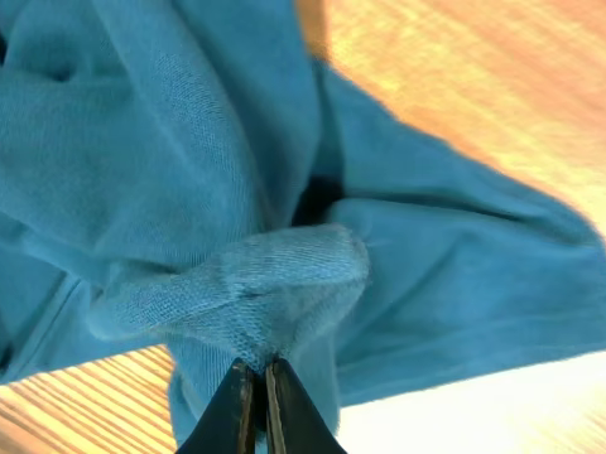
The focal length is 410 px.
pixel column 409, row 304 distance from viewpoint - 233 mm
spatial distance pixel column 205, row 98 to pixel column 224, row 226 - 53 mm
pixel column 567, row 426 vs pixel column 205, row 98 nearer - Pixel column 205, row 98
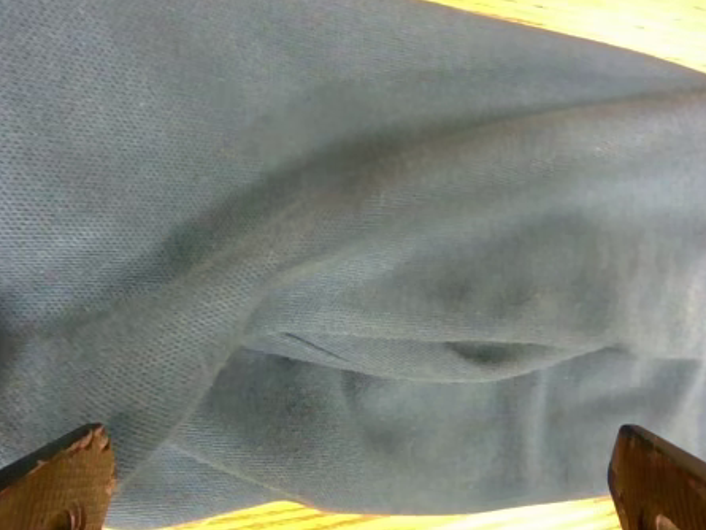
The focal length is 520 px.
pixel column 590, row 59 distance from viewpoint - 196 mm
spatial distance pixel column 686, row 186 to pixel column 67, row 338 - 247 mm
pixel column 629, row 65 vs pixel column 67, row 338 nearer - Pixel column 67, row 338
